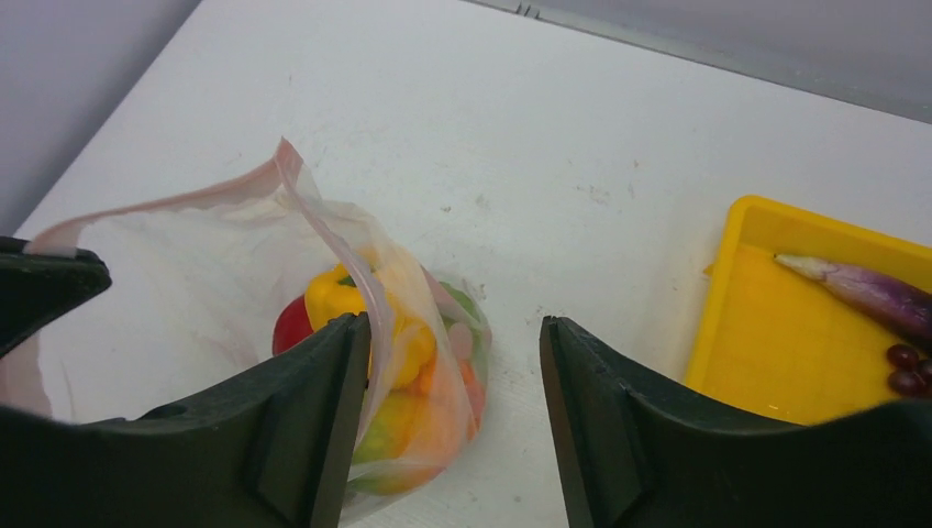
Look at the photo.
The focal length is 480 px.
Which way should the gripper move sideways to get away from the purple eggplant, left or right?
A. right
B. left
B. left

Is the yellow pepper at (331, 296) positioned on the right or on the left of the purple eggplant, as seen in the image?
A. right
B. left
B. left

